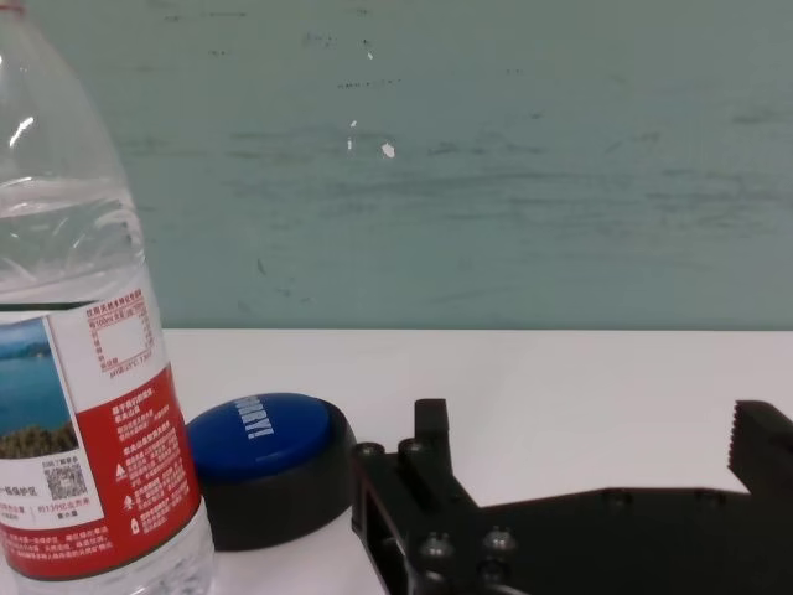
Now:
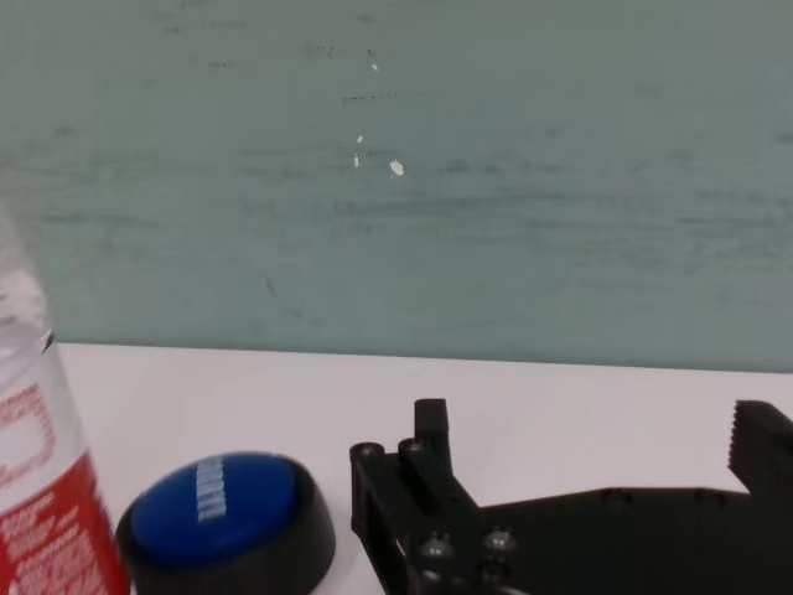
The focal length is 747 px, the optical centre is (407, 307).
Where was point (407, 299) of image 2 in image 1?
[394, 275]
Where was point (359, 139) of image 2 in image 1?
[353, 123]
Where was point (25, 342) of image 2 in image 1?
[130, 252]
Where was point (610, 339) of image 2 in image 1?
[582, 305]
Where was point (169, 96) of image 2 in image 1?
[166, 83]
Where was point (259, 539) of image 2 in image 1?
[305, 457]
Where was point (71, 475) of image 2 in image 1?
[163, 377]
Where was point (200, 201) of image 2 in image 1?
[193, 185]
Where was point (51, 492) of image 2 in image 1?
[149, 388]
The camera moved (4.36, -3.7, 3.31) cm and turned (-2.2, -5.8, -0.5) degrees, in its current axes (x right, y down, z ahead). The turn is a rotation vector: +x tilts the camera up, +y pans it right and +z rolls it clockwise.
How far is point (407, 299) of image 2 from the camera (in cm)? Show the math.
Same point in image 1: (394, 275)
Lens distortion: small
Without the rotation = (394, 275) rotated by (2.2, 5.8, 0.5) degrees = (470, 246)
Disparity in x = 470 - 407 = 63 px
Pixels from centre = 470 - 407 = 63 px
Depth = (focal length * move right - pixels from centre * move ahead) / disparity = (747 * 4.36 - 63 * 3.31) / 63 = (3256.92 - 208.53) / 63 = 3048.39 / 63 = 48.4 cm
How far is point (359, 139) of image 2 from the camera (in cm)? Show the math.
Same point in image 1: (353, 123)
Lens distortion: small
Without the rotation = (353, 123) rotated by (2.2, 5.8, 0.5) degrees = (430, 93)
Disparity in x = 430 - 359 = 71 px
Pixels from centre = 430 - 407 = 23 px
Depth = (focal length * move right - pixels from centre * move ahead) / disparity = (747 * 4.36 - 23 * 3.31) / 71 = (3256.92 - 76.13) / 71 = 3180.79 / 71 = 44.8 cm
